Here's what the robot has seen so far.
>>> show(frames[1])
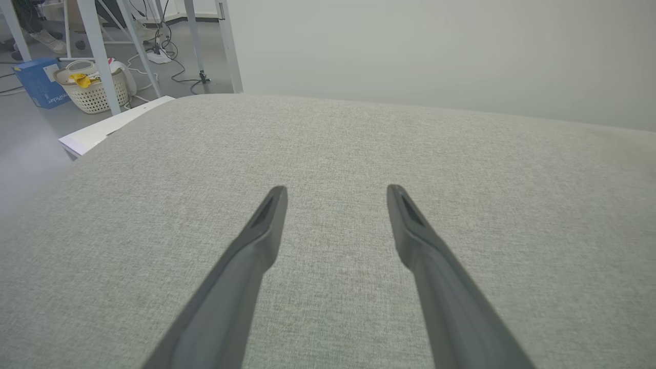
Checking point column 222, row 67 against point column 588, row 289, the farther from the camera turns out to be point column 222, row 67.
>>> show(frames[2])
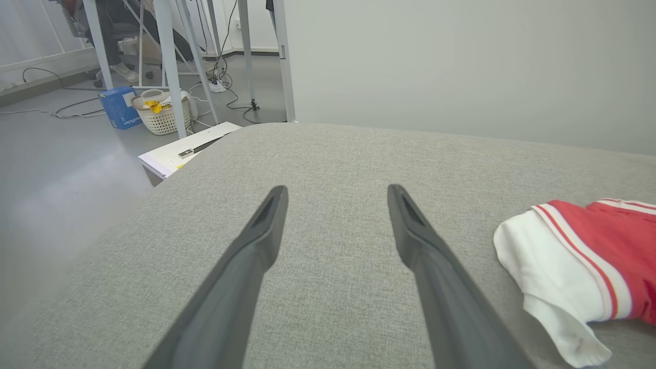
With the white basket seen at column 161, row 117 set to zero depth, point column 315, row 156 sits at -76.2 cm.
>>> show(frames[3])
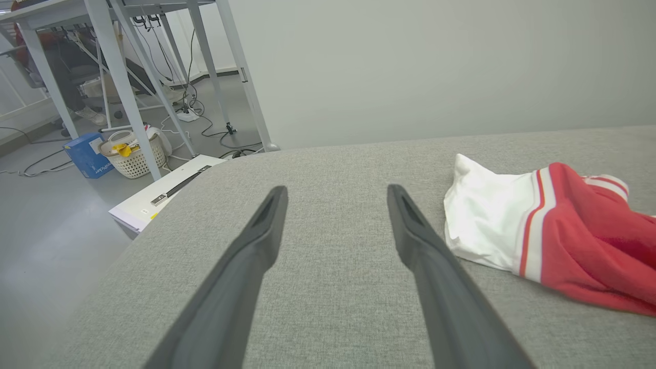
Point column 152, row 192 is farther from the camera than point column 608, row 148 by 39.4 cm.
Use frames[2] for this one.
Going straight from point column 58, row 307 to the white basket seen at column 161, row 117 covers 111.9 cm.
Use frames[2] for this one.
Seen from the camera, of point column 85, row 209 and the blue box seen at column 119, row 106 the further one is the blue box seen at column 119, row 106.
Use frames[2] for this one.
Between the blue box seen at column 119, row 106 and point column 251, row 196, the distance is 133.2 cm.
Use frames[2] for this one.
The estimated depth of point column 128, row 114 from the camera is 120.9 cm.
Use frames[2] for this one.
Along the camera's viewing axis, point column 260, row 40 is 250.1 cm out.
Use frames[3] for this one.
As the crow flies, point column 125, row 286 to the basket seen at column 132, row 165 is 103.9 cm.
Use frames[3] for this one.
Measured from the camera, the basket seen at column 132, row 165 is 103.9 cm away.
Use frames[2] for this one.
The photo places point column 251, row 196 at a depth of 27.6 cm.
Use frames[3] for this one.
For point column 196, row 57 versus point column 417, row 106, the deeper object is point column 196, row 57.
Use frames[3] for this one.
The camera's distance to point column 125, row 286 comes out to 22.9 cm.
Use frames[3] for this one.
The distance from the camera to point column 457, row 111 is 53.1 cm.
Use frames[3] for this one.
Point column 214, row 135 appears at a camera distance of 136.9 cm.
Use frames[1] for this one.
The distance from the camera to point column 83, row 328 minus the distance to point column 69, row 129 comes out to -76.5 cm.
